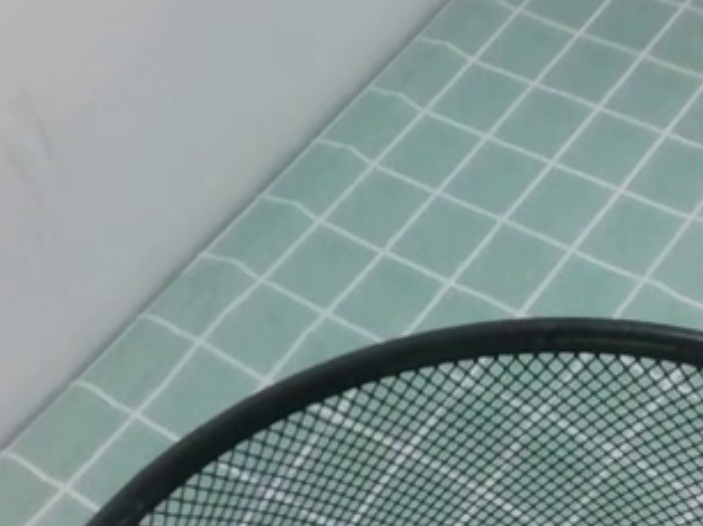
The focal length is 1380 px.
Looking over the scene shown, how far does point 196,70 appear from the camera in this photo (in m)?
0.633

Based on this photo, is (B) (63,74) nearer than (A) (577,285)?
Yes

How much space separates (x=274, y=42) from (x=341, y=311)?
0.437 ft

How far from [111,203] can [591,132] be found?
264mm

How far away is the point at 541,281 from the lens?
2.207 ft

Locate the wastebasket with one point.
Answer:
[343, 490]

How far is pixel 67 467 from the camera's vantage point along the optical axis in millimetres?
631

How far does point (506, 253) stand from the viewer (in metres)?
0.688

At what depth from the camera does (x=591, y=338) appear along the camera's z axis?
297 mm

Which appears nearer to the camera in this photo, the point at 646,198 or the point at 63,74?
the point at 63,74

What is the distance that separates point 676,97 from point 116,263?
31.3cm

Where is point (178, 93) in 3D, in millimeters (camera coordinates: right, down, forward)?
(-77, -75, 629)

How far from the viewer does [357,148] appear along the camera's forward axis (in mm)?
750

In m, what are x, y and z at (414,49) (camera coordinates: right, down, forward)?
(0.036, -0.121, 0.801)

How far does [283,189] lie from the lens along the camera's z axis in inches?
28.95

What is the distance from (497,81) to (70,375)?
0.943 feet

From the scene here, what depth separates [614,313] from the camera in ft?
2.146
